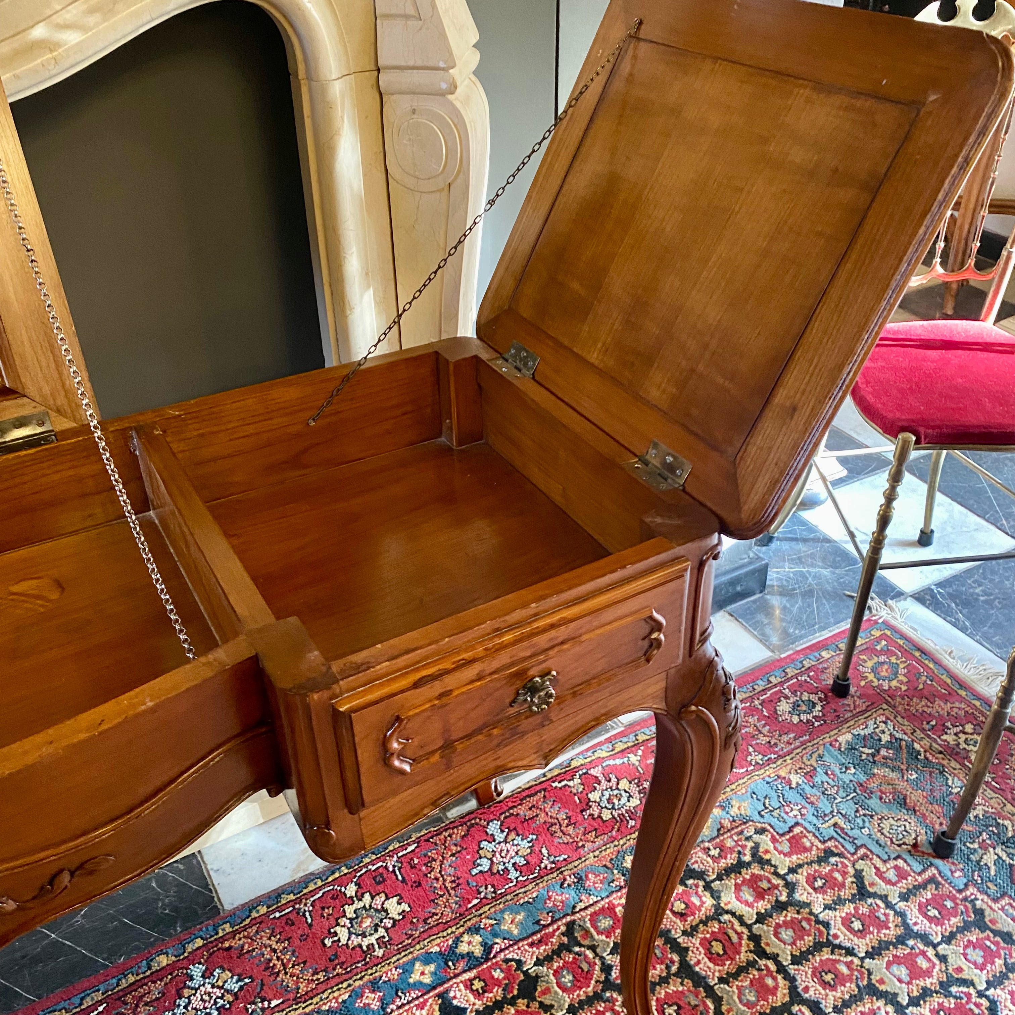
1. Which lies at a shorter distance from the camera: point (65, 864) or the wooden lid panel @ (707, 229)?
Point (65, 864)
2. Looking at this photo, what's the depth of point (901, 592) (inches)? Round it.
Approximately 85 inches
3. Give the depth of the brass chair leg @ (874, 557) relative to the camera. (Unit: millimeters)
Approximately 1821 millimeters
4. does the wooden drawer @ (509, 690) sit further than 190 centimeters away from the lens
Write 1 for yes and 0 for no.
0
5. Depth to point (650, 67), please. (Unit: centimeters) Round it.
Approximately 128 centimeters
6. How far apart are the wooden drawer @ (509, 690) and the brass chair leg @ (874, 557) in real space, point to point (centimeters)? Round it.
Approximately 86 centimeters
